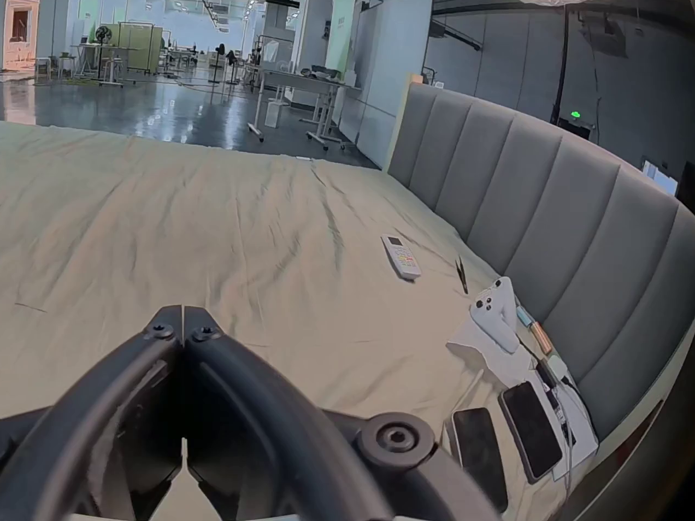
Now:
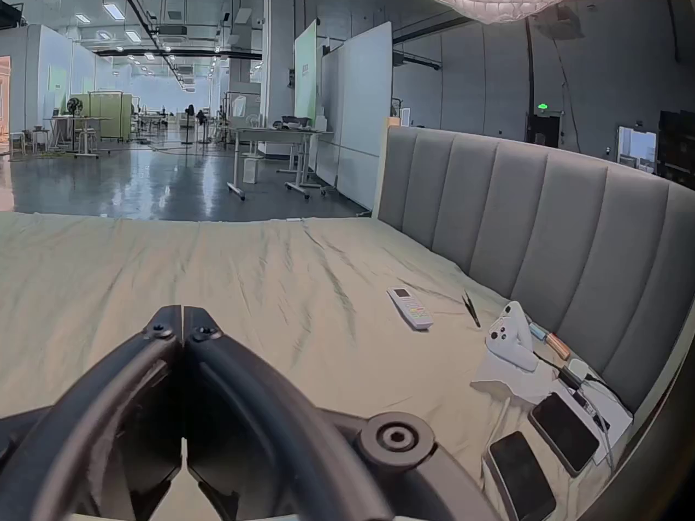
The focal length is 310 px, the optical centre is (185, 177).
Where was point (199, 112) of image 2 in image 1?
[229, 52]
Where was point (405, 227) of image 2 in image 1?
[411, 184]
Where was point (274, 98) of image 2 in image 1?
[307, 46]
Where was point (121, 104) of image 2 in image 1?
[151, 37]
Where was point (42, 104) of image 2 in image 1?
[70, 31]
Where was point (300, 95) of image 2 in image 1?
[333, 47]
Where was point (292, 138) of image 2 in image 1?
[319, 88]
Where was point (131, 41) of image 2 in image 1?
out of view
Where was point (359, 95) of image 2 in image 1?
[391, 56]
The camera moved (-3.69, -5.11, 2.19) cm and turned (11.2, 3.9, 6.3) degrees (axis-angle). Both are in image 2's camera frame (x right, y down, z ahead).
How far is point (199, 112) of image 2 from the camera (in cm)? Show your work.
In image 1: (229, 52)
Lens distortion: too large to triangulate
Depth by eye ≈ 702.6 cm
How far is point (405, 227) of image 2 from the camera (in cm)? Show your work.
In image 1: (411, 184)
Lens distortion: too large to triangulate
Depth by eye ≈ 84.0 cm
